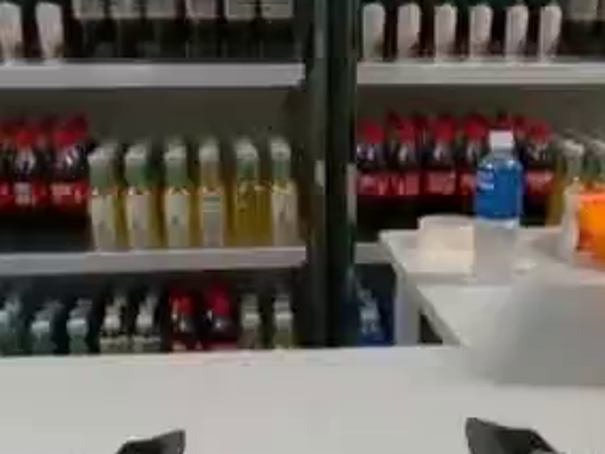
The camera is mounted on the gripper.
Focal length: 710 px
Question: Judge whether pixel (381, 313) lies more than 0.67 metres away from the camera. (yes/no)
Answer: yes

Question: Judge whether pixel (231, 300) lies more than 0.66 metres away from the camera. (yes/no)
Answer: yes

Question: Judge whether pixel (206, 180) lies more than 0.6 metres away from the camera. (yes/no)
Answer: yes

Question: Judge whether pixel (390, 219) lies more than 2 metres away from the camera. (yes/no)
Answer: no

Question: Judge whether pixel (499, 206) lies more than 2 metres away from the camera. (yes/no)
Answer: no

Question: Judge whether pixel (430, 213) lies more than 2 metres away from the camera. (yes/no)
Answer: no

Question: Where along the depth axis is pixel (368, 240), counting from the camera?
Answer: roughly 1.47 metres

